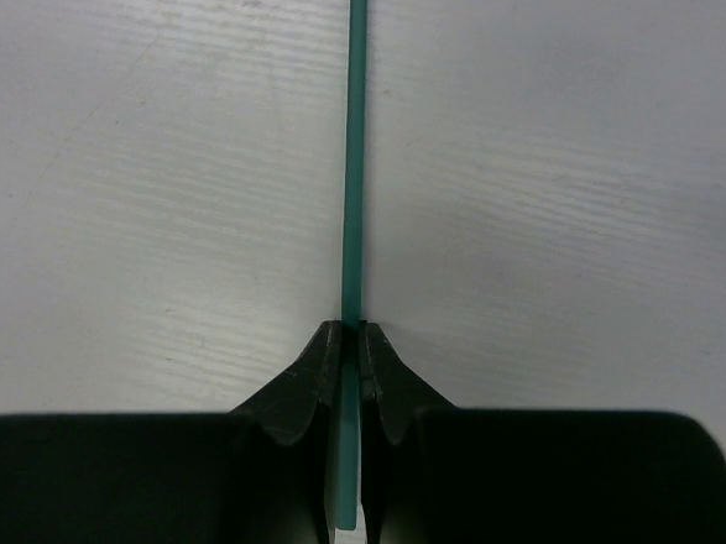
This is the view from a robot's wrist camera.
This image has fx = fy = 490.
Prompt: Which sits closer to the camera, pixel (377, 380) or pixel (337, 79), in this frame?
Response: pixel (377, 380)

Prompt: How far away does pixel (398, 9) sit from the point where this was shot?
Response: 131 millimetres

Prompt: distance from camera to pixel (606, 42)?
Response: 133 millimetres

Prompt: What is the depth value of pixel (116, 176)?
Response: 142 millimetres

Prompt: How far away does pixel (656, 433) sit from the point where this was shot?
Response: 34 millimetres

